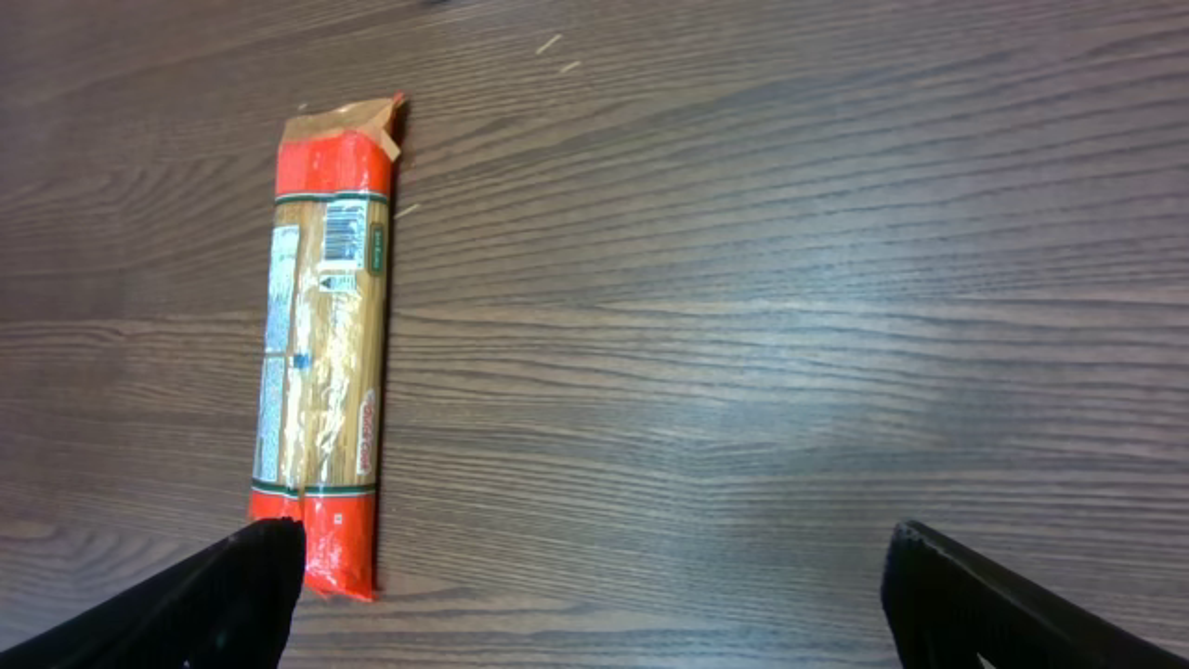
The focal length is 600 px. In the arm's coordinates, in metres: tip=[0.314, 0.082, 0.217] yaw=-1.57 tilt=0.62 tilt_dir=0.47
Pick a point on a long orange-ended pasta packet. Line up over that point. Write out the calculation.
Long orange-ended pasta packet: at (327, 270)
Going straight down, the gripper lands at: (726, 449)
Gap right in the image ~ -0.235 m
Gap up in the image ~ 0.102 m
Image right, in the arm's axes = (cos(yaw), sin(yaw)) = (cos(-1.57), sin(-1.57)) = (0.001, -1.000)
Image up, in the arm's axes = (-sin(yaw), cos(yaw)) = (1.000, 0.001)
Move = gap right * image right + gap up * image up = -0.235 * (0.001, -1.000) + 0.102 * (1.000, 0.001) = (0.102, 0.235) m
New position = tip + move = (0.314, 0.082) + (0.102, 0.235) = (0.416, 0.317) m
Distance to move = sqrt(0.102**2 + 0.235**2) = 0.256 m
Lined up before moving (within 0.02 m)? 0.256 >= 0.02, so no
